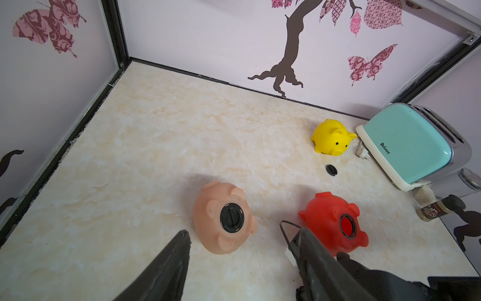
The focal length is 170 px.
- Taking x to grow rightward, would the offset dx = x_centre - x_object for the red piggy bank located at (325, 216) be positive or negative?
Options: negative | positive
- negative
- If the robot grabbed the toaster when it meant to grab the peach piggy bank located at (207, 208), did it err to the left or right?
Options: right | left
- right
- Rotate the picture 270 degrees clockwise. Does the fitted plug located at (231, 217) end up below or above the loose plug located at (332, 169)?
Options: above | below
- below
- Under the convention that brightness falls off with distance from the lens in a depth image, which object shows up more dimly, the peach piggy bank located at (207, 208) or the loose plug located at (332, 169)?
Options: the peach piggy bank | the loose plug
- the loose plug
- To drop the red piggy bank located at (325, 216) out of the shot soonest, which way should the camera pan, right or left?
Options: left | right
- left
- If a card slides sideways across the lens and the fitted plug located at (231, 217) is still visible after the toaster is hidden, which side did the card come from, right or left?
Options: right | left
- right
